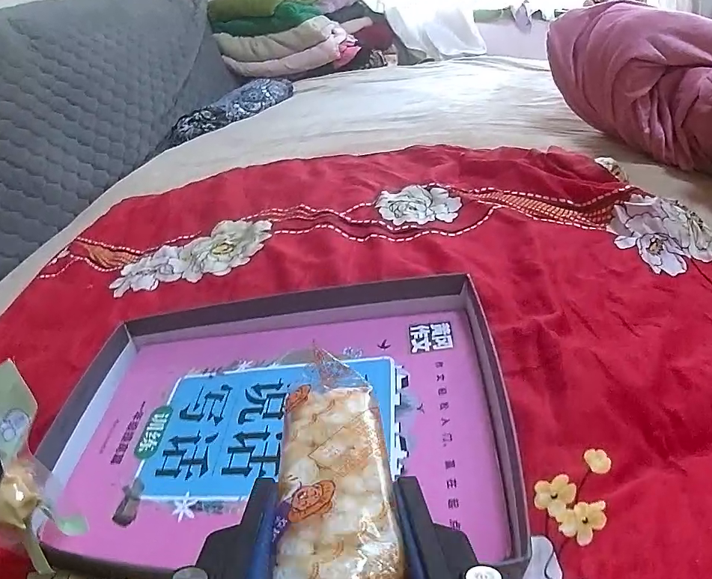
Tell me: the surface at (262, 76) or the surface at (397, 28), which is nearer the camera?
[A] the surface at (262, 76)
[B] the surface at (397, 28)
A
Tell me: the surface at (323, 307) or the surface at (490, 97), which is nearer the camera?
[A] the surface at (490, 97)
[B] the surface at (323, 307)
B
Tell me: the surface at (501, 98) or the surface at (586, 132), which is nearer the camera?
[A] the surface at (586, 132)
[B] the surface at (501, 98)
A
